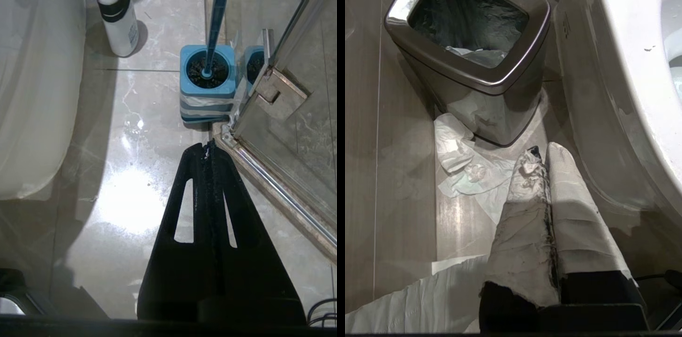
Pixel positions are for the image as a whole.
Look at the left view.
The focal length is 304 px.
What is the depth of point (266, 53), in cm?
36.3
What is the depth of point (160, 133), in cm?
64.1
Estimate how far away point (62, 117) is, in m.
0.563
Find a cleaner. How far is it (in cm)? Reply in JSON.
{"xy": [118, 25], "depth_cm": 56.3}
